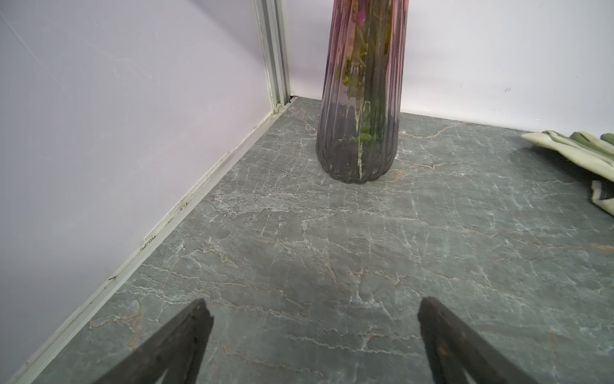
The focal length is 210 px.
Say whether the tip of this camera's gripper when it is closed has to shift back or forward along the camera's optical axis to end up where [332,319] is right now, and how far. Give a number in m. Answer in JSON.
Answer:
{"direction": "forward", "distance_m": 0.079}

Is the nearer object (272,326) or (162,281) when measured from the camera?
(272,326)

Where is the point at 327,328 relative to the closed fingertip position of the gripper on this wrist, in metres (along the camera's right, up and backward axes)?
(0.014, -0.052, -0.075)

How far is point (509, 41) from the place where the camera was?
1.003 ft

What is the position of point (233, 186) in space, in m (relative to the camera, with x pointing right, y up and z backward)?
(-0.100, 0.004, -0.283)

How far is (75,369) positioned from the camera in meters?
0.162

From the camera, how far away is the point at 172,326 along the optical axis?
7.5 cm

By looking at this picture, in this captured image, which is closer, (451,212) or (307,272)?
(307,272)

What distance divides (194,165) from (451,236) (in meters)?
0.331

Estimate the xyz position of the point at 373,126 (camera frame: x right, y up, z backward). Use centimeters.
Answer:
(7.1, 6.6, -24.3)

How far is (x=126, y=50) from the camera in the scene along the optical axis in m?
0.221

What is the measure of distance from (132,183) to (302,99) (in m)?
0.316

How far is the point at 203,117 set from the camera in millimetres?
315

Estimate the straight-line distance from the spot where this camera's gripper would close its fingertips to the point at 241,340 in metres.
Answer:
0.108

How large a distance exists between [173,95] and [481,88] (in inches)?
17.98

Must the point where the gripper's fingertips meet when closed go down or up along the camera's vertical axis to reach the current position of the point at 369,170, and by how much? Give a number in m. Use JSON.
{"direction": "up", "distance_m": 0.072}

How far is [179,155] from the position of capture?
0.947 ft

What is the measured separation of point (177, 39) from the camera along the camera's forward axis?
10.43 inches

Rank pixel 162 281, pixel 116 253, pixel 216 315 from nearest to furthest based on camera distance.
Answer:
pixel 216 315 < pixel 162 281 < pixel 116 253

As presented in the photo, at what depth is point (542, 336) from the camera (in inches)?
6.27

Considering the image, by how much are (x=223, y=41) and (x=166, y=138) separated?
0.554 ft

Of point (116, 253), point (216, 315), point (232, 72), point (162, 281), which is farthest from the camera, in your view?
point (232, 72)

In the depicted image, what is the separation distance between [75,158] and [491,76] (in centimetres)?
53.3

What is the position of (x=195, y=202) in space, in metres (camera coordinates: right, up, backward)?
(-0.142, -0.015, -0.268)

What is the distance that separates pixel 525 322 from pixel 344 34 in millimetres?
263

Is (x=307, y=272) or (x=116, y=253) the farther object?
(x=116, y=253)

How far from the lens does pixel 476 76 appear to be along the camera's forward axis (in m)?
0.341
